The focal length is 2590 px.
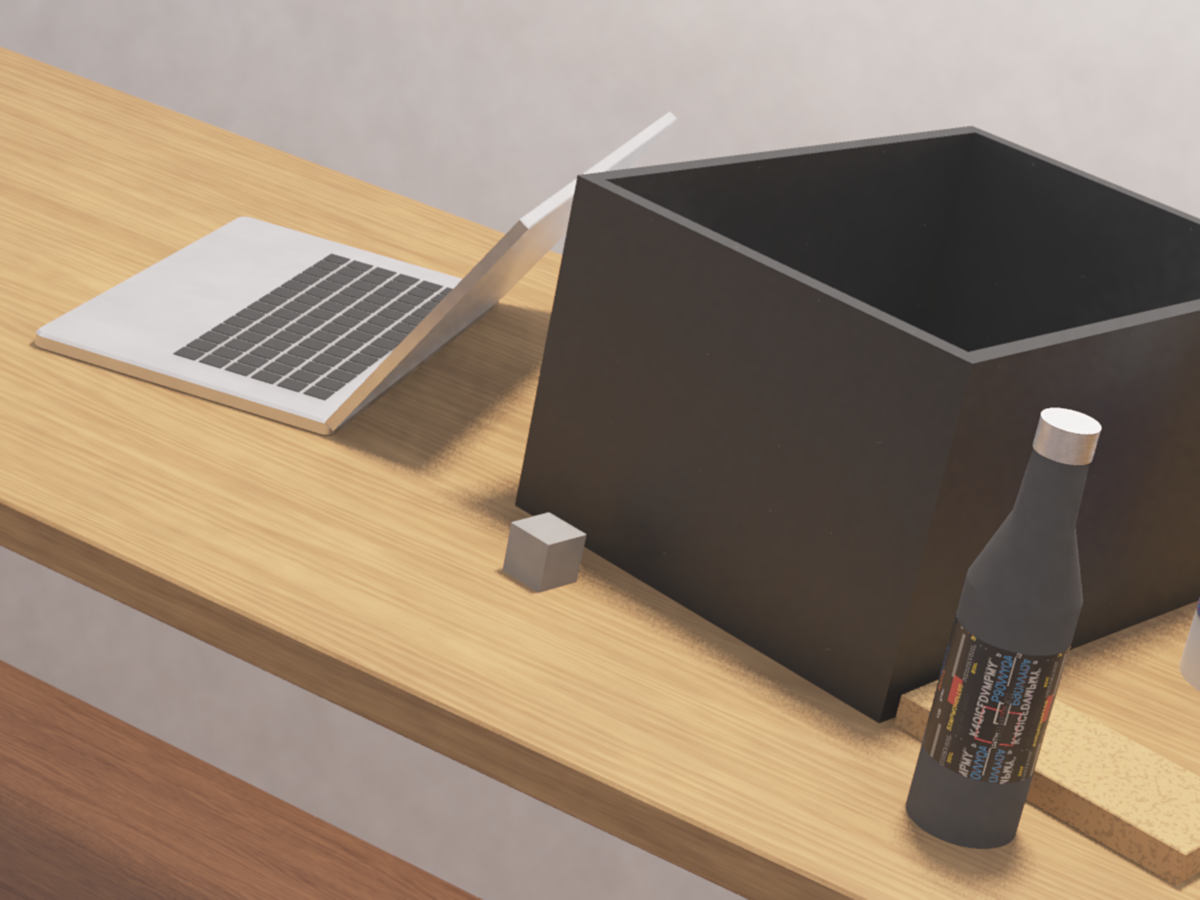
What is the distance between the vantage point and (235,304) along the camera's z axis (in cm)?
182.4

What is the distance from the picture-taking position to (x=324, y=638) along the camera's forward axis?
1.422 meters

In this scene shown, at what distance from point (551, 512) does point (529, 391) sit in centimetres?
21.8

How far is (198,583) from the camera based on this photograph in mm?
1453

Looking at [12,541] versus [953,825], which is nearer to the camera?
[953,825]

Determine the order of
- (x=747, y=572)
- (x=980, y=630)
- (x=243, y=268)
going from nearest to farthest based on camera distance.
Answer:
1. (x=980, y=630)
2. (x=747, y=572)
3. (x=243, y=268)

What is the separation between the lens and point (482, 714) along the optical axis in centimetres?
137.7

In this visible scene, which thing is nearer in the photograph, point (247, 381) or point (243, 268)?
point (247, 381)

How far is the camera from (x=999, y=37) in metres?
2.236

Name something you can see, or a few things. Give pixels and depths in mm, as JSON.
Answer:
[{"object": "bottle", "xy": [1007, 651], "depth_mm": 1298}]

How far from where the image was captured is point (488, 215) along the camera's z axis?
2546 mm

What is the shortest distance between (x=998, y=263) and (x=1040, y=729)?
0.563m

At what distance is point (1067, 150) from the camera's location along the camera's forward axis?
2231 mm

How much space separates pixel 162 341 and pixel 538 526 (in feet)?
1.150

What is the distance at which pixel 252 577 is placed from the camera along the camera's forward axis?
147.2 cm

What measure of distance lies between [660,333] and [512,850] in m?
1.320

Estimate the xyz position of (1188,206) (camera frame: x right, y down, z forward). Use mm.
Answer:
(498, -206, 2190)

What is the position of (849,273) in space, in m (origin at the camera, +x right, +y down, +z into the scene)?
(0.171, -0.121, 1.770)
